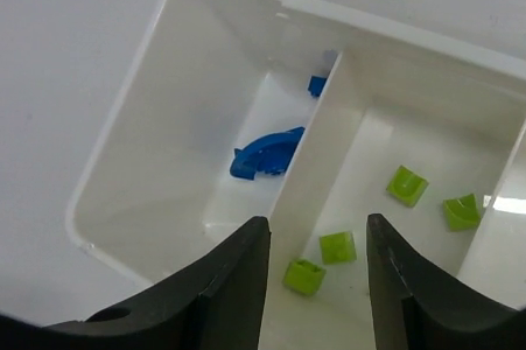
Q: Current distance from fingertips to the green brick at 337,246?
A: about 107 millimetres
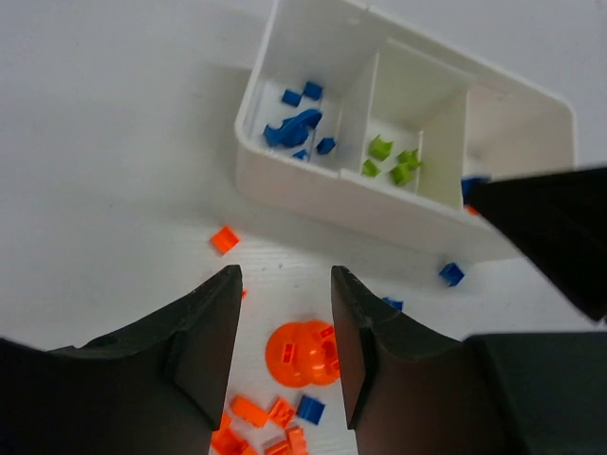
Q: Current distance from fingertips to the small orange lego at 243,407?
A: about 142 millimetres
